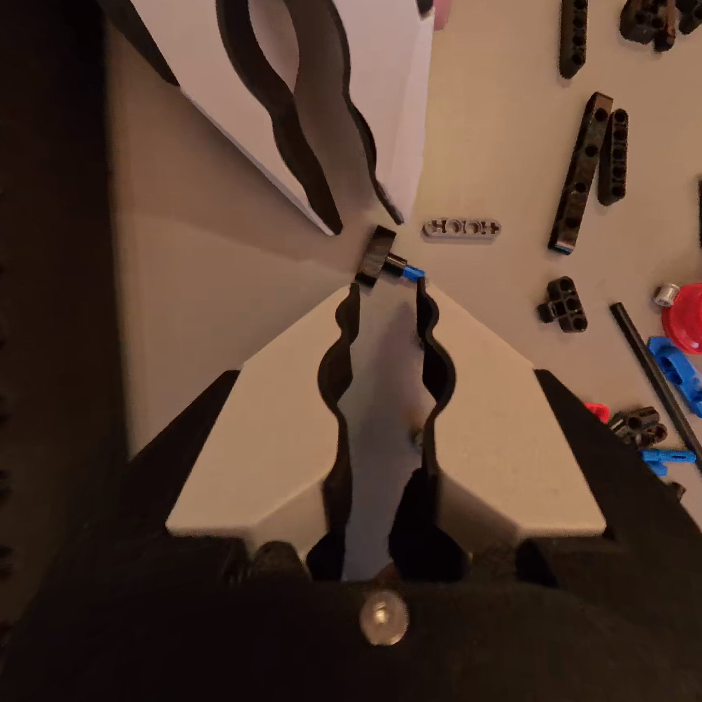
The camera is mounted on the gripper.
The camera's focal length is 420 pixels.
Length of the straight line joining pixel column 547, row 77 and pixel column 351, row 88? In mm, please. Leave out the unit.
114
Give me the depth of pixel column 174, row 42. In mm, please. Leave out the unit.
108
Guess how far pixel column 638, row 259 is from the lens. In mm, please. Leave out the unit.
167
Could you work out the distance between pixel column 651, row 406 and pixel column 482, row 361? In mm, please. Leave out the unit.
114
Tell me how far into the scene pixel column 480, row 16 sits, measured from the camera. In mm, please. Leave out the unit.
164
